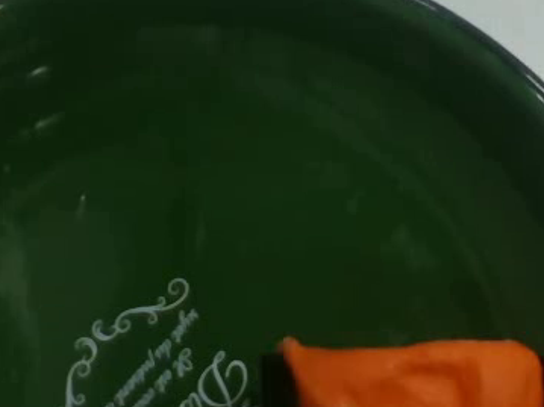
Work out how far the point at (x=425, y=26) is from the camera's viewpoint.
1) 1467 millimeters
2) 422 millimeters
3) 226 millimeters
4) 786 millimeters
3) 226 millimeters
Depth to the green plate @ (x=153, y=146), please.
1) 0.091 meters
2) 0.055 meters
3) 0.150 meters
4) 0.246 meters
4) 0.246 meters
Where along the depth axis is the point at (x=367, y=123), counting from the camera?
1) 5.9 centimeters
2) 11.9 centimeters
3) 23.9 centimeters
3) 23.9 centimeters
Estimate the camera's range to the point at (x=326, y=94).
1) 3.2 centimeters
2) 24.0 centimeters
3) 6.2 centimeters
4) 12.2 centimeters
2) 24.0 centimeters
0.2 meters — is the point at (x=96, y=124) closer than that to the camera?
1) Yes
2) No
2) No
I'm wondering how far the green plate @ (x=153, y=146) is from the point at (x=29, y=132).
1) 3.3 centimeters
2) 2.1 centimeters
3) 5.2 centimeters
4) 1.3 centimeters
1) 3.3 centimeters
